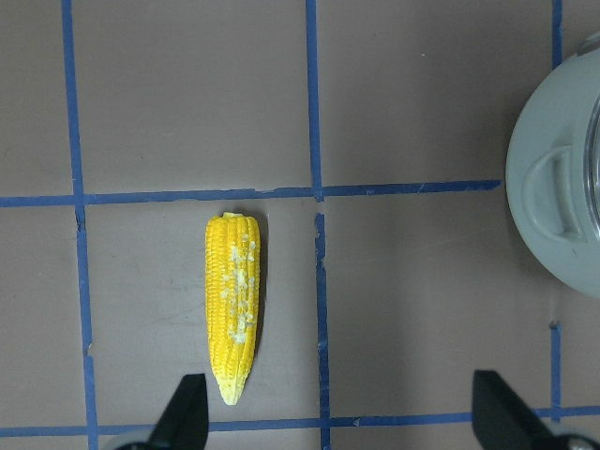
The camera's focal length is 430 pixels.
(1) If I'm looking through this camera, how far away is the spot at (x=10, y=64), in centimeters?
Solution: about 42 centimeters
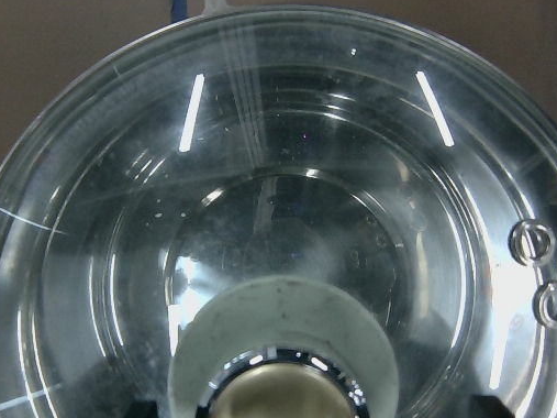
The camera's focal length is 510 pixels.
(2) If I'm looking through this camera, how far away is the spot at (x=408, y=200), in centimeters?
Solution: about 26 centimeters
